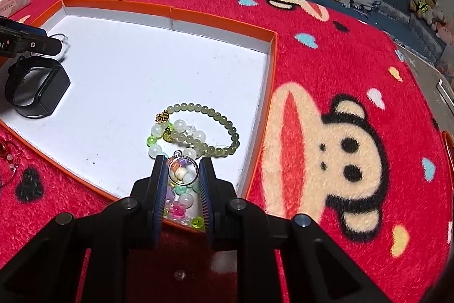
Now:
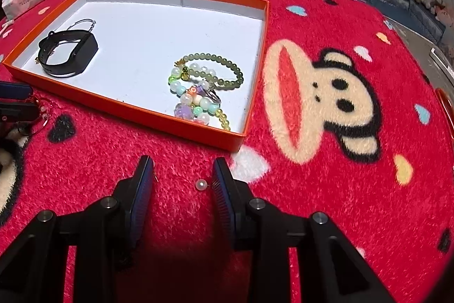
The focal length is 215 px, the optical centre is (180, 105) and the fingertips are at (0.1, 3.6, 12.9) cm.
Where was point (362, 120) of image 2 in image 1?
[367, 191]
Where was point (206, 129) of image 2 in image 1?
[183, 229]
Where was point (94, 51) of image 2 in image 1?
[65, 87]
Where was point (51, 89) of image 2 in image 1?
[16, 135]
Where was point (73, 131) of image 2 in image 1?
[41, 191]
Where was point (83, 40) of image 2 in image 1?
[51, 76]
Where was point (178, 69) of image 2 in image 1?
[159, 128]
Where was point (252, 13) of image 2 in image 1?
[256, 45]
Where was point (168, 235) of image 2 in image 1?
out of view
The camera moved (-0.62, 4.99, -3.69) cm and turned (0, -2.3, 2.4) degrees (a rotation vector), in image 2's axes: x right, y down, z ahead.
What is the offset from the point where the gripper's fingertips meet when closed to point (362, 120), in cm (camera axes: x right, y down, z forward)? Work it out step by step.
In image 1: (367, 191)
Lens distortion: too large to triangulate
Estimated depth ≈ 14.7 cm
Right of the camera ≈ 16.9 cm
Down from the camera ≈ 1.4 cm
Offset = (right, down, depth) − fingertips = (16.9, 1.4, 14.7) − (0.1, 3.6, 12.9) = (16.8, -2.2, 1.8) cm
Between the fingers? no
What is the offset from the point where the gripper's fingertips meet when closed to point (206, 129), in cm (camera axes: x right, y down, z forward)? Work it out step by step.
In image 1: (183, 229)
Lens distortion: too large to triangulate
Estimated depth ≈ 13.5 cm
Right of the camera = (x − centre x) × depth ÷ focal length = (206 − 180) × 13.5 ÷ 215 = 1.6 cm
Down from the camera = (y − centre y) × depth ÷ focal length = (129 − 105) × 13.5 ÷ 215 = 1.5 cm
Offset = (right, down, depth) − fingertips = (1.6, 1.5, 13.5) − (0.1, 3.6, 12.9) = (1.5, -2.1, 0.6) cm
Between the fingers? no
